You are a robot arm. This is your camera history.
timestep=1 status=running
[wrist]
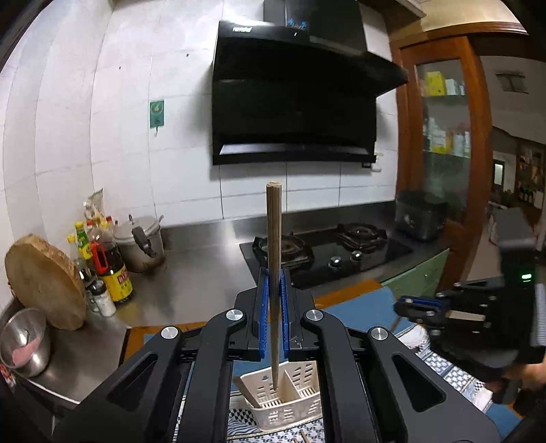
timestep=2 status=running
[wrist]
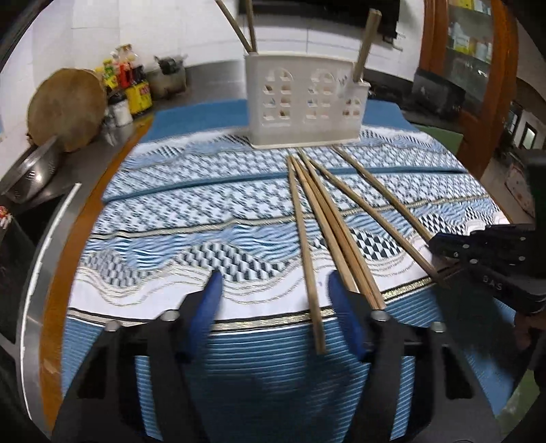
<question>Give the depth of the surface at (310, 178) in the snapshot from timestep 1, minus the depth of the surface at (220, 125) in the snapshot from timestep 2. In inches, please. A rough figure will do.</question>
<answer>28</answer>
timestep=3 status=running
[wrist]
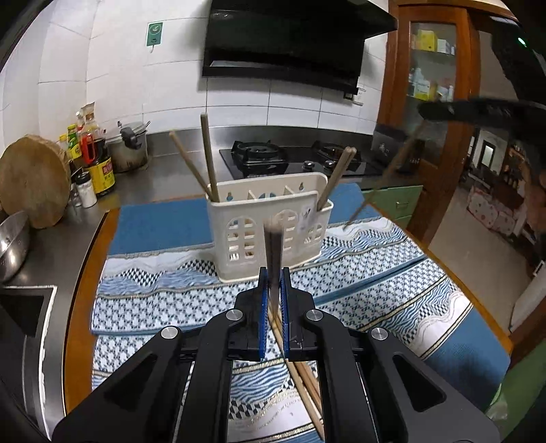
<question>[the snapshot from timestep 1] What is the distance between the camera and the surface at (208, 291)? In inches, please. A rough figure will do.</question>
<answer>26</answer>
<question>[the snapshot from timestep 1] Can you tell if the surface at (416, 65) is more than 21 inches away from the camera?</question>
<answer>Yes</answer>
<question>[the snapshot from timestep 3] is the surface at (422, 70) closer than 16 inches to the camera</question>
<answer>No</answer>
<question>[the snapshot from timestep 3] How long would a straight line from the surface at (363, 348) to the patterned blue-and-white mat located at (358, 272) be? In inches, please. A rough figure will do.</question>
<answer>13</answer>
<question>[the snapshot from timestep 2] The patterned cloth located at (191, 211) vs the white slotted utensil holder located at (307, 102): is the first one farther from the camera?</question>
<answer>No</answer>
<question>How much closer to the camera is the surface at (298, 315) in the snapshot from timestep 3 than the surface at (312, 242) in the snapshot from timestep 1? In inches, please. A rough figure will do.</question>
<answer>37</answer>
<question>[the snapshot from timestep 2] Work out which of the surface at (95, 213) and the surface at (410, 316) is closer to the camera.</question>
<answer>surface at (410, 316)</answer>
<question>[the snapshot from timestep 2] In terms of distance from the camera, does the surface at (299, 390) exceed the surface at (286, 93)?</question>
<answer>No</answer>
